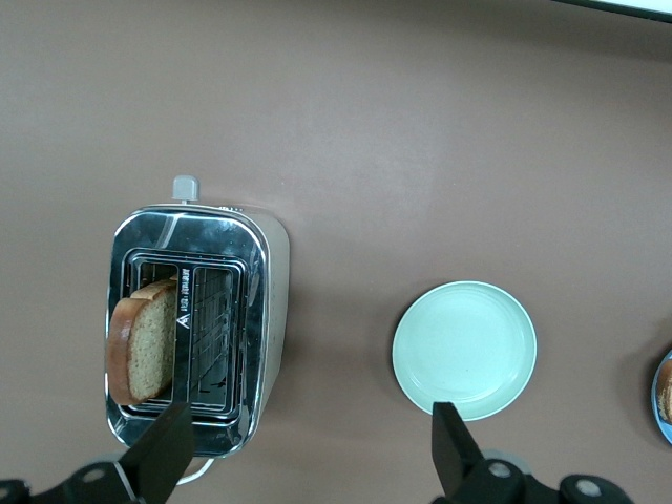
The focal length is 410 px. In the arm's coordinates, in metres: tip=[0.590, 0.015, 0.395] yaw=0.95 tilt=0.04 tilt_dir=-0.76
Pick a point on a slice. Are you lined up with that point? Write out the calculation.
Slice: at (141, 336)
Going straight down, the gripper lands at: (333, 265)
Error right in the image ≈ -0.166 m
Error up in the image ≈ -0.029 m
Image right, in the arm's axes = (cos(yaw), sin(yaw)) = (cos(0.95), sin(0.95)) = (0.582, 0.813)
Image up, in the arm's axes = (-sin(yaw), cos(yaw)) = (-0.813, 0.582)
Move = error right × image right + error up × image up = -0.166 × (0.582, 0.813) + (-0.029) × (-0.813, 0.582) = (-0.073, -0.152) m
Goal = tip + move = (0.590, 0.015) + (-0.073, -0.152) = (0.517, -0.137) m
Length of the move = √((-0.073)² + (-0.152)²) = 0.169 m
Lined up (within 0.02 m)? 0.169 ≥ 0.02, so no
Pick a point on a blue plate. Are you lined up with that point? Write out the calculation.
Blue plate: at (465, 338)
Going straight down, the gripper lands at: (333, 265)
Error right in the image ≈ 0.182 m
Error up in the image ≈ -0.106 m
Image right, in the arm's axes = (cos(yaw), sin(yaw)) = (cos(0.95), sin(0.95)) = (0.582, 0.813)
Image up, in the arm's axes = (-sin(yaw), cos(yaw)) = (-0.813, 0.582)
Move = error right × image right + error up × image up = 0.182 × (0.582, 0.813) + (-0.106) × (-0.813, 0.582) = (0.192, 0.086) m
Goal = tip + move = (0.590, 0.015) + (0.192, 0.086) = (0.782, 0.101) m
Length of the move = √(0.192² + 0.086²) = 0.210 m
Lined up (within 0.02 m)? 0.210 ≥ 0.02, so no
